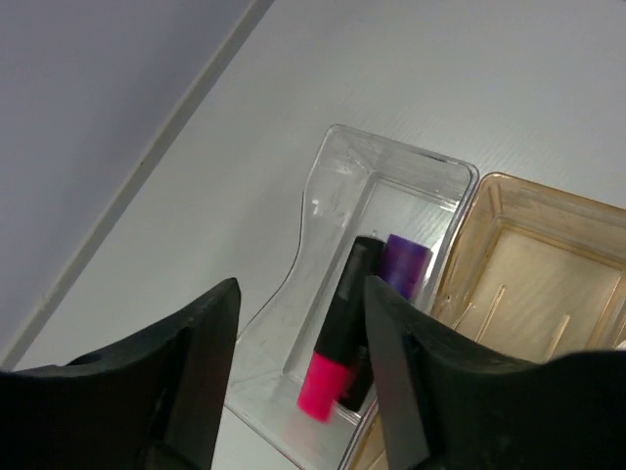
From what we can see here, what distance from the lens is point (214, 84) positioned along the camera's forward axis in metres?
0.349

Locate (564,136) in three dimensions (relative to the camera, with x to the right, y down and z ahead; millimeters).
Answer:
(139, -56, 213)

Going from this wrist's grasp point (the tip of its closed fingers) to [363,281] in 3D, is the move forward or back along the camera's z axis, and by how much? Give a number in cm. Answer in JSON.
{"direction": "forward", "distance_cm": 7.5}

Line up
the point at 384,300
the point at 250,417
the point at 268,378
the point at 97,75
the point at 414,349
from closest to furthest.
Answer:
1. the point at 414,349
2. the point at 384,300
3. the point at 250,417
4. the point at 268,378
5. the point at 97,75

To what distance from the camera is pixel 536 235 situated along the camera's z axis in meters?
0.209

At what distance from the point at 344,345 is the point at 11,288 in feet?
1.184

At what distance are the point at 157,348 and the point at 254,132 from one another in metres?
0.258

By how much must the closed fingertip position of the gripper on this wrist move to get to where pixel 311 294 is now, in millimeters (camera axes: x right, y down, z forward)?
(3, 19, 117)

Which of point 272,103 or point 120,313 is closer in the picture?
point 272,103

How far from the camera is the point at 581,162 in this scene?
20.7cm

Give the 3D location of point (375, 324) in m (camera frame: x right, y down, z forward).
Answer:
(0.020, 0.029, 0.130)

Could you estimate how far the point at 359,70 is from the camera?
281 millimetres

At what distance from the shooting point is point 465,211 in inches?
6.48

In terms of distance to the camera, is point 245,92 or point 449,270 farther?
point 245,92

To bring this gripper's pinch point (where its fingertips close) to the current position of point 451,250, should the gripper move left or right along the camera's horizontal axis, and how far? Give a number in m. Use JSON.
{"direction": "right", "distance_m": 0.064}

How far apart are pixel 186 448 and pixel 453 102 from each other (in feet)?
0.781

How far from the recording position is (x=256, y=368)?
273 millimetres

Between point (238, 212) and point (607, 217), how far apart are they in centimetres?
23.8

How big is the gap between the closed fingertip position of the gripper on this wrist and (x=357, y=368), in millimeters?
91

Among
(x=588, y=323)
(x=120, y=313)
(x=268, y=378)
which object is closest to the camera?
(x=588, y=323)

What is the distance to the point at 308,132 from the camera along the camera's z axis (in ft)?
0.957

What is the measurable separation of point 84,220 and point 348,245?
11.24 inches

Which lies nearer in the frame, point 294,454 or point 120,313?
point 294,454

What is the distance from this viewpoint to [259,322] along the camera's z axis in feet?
0.920

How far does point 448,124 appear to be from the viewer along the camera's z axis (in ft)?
0.802

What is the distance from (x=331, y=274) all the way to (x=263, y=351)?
2.92 inches

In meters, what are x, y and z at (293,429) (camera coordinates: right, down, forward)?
(-0.013, 0.114, 0.230)
